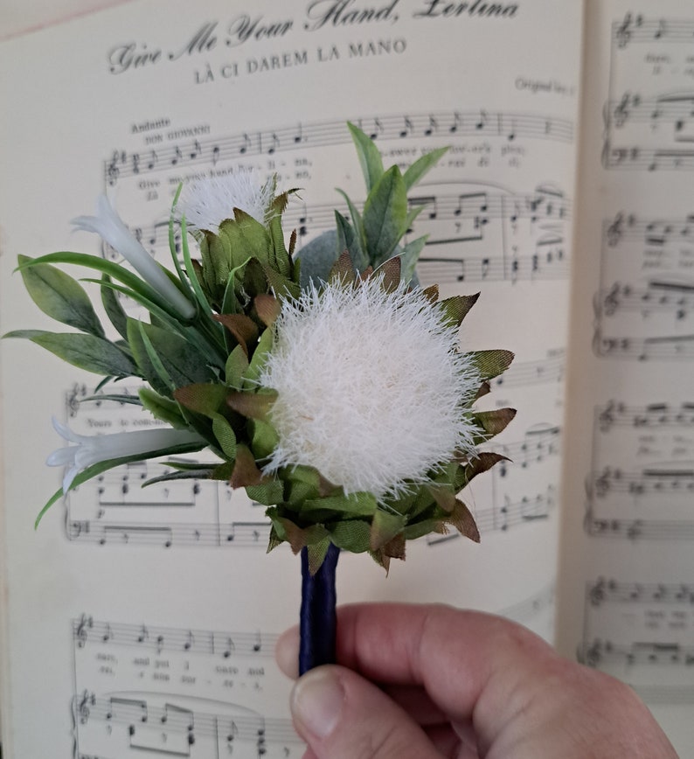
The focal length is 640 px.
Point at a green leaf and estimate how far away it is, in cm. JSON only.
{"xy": [118, 463], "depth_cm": 12.6}
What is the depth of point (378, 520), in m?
0.116
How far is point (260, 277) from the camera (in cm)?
13.1
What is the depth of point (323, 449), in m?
0.120
